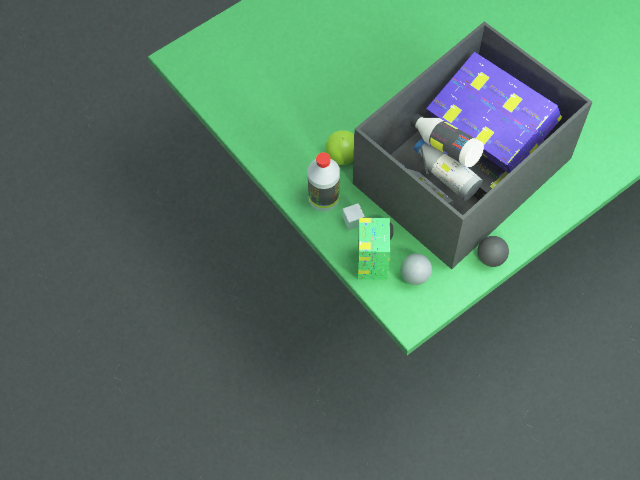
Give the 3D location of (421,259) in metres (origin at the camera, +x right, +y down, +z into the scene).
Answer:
(0.212, 0.041, 2.157)

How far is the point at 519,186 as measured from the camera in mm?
2169

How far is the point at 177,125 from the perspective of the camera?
124.67 inches

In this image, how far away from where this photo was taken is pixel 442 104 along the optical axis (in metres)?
2.25

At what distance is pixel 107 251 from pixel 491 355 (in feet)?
3.68

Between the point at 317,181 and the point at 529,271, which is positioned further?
the point at 529,271

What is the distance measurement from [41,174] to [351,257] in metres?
1.26

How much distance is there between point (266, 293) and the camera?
2.90 meters

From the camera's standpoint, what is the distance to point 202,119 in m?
2.41

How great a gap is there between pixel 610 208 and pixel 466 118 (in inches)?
38.23

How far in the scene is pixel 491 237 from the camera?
2184 mm

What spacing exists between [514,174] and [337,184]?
380 mm

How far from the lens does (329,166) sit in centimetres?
217.2

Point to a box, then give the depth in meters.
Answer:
(496, 111), 2.198 meters

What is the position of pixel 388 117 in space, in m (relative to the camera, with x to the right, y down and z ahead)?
(0.145, -0.260, 2.197)

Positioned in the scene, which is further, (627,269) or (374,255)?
(627,269)

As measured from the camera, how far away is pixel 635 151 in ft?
7.71
